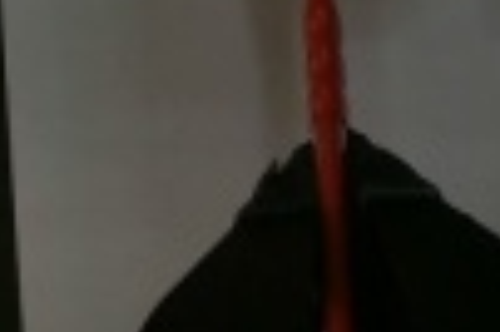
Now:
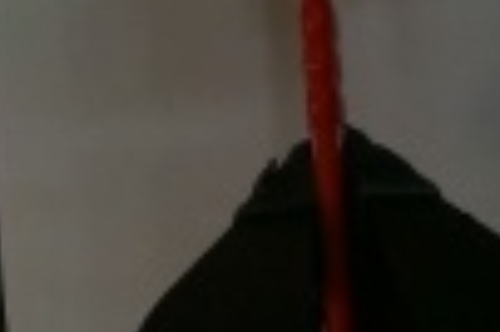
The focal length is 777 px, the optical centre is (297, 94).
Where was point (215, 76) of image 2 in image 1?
[221, 103]
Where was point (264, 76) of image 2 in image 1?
[266, 104]
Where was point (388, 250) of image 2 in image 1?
on the gripper
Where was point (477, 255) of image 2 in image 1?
on the gripper
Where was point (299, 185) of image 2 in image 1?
on the gripper
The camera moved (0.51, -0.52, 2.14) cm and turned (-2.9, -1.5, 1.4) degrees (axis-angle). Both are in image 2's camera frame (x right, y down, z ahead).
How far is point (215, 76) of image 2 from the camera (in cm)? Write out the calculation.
Same point in image 1: (221, 103)
Lens distortion: small
With the camera's turn undone = (221, 103) rotated by (2.9, 1.5, -1.4) degrees = (241, 65)
Parallax in x = 241 - 215 = 26 px
Pixels from centre = 241 - 297 = -56 px
Depth = (focal length * move right - pixels from centre * move ahead) / parallax = (777 * 0.51 - (-56) * 2.14) / 26 = (396.27 - (-119.84)) / 26 = 516.11 / 26 = 19.9 cm
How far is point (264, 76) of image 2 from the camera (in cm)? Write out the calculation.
Same point in image 1: (266, 104)
Lens distortion: small
With the camera's turn undone = (266, 104) rotated by (2.9, 1.5, -1.4) degrees = (286, 65)
Parallax in x = 286 - 264 = 22 px
Pixels from centre = 286 - 297 = -11 px
Depth = (focal length * move right - pixels from centre * move ahead) / parallax = (777 * 0.51 - (-11) * 2.14) / 22 = (396.27 - (-23.54)) / 22 = 419.81 / 22 = 19.1 cm
